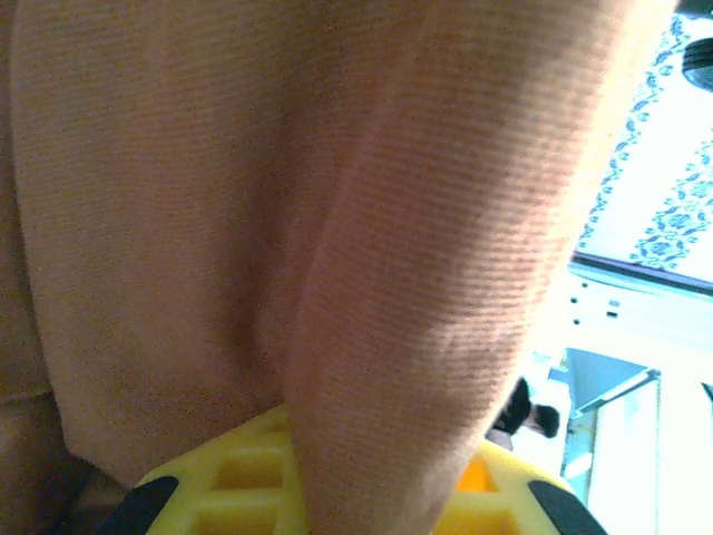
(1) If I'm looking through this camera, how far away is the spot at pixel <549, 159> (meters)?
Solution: Approx. 0.047 meters.
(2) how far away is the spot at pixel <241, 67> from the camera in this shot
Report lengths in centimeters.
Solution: Approx. 6.5 centimeters.
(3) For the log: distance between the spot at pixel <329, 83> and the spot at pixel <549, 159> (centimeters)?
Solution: Approx. 3.2 centimeters.
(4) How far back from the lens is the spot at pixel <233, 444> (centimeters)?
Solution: Approx. 6.8 centimeters.
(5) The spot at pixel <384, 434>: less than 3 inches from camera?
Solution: Yes.
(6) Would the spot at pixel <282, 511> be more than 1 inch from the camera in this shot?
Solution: Yes.
